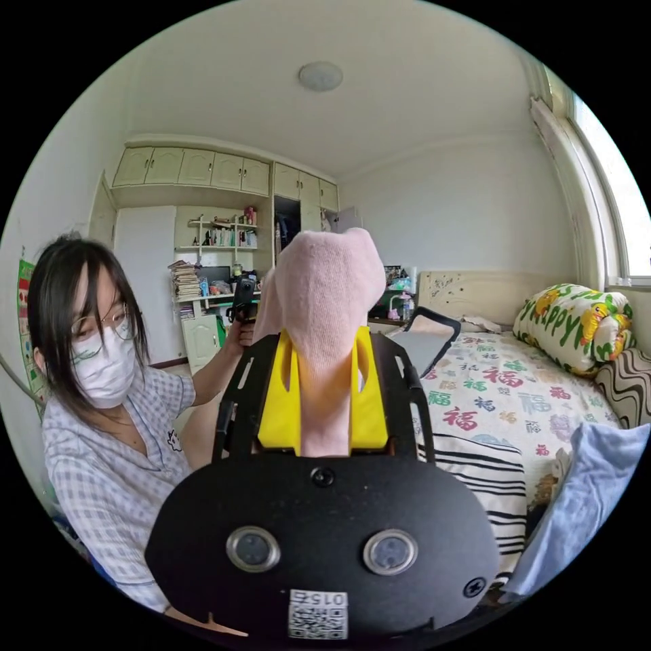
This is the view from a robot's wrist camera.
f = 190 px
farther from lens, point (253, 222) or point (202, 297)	point (253, 222)
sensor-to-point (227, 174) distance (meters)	1.76
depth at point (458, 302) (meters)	1.93
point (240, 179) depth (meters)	1.89
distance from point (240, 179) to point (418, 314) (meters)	2.74
